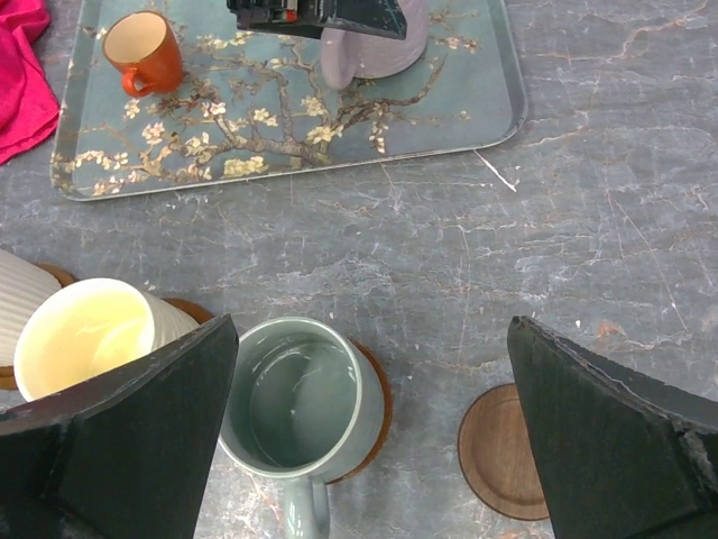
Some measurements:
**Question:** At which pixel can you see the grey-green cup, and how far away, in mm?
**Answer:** (301, 404), 362 millimetres

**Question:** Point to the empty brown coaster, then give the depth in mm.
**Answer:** (497, 448), 333 millimetres

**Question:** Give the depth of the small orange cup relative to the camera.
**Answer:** 443 millimetres

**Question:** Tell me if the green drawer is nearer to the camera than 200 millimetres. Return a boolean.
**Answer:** not visible

